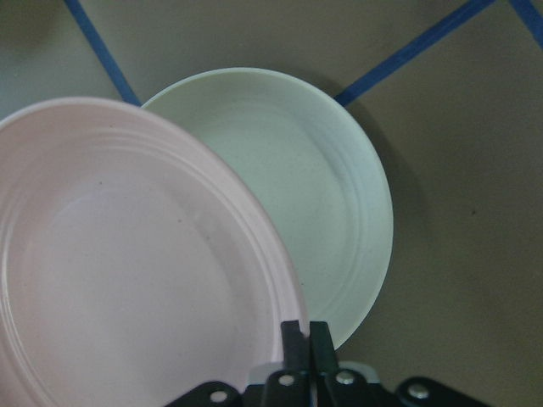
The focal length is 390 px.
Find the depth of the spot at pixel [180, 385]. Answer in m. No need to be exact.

0.18 m

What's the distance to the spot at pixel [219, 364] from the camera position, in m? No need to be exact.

0.18 m

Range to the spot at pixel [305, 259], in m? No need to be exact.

0.26 m

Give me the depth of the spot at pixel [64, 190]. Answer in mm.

195 mm

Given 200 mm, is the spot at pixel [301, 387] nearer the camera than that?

Yes

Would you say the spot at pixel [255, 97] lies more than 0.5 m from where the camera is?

No

